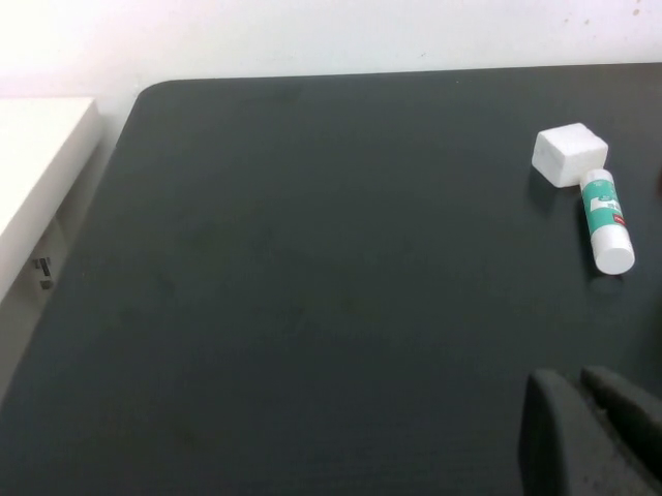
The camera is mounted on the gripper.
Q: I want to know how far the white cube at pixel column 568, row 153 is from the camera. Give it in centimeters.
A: 41.8cm
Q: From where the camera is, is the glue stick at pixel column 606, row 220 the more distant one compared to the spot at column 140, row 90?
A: nope
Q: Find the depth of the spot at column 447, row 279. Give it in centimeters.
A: 36.0cm
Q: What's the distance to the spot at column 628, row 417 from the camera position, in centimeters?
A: 9.5cm
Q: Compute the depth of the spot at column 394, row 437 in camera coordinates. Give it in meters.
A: 0.279m
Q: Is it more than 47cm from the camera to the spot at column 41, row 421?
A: nope
